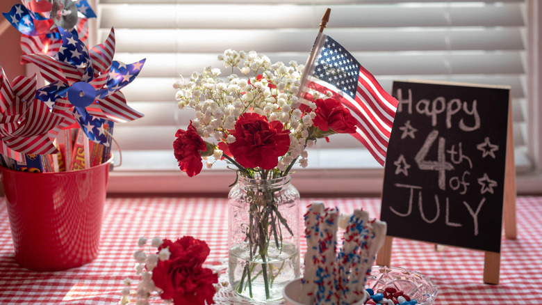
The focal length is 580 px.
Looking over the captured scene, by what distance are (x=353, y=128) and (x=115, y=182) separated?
103 centimetres

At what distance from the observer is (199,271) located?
0.90 meters

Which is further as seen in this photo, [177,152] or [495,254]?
[495,254]

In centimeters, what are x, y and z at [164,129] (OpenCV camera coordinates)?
(-33, -7, 181)

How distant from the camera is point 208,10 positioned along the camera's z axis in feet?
5.74

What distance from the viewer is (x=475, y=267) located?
1.36 meters

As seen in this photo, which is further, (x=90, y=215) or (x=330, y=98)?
(x=90, y=215)

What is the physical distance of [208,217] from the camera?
1.64m

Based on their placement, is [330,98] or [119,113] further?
[119,113]

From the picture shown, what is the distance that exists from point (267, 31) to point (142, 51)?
38 cm

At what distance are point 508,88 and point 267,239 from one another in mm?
701

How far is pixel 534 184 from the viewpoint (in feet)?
5.93

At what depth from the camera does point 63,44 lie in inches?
46.3

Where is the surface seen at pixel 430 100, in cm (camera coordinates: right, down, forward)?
(39, -13, 142)

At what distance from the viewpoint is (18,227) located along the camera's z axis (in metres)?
1.26

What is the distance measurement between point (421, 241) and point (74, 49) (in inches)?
35.0

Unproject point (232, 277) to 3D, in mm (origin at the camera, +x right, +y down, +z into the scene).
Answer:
(-74, 239, 1116)

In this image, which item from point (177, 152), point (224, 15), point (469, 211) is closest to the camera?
point (177, 152)

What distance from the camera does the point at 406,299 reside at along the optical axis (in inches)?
41.1

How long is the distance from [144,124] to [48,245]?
603 mm

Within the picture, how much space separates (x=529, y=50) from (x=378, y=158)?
0.93 m

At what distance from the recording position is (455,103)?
55.2 inches

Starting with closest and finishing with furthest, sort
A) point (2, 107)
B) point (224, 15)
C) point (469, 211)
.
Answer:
1. point (2, 107)
2. point (469, 211)
3. point (224, 15)
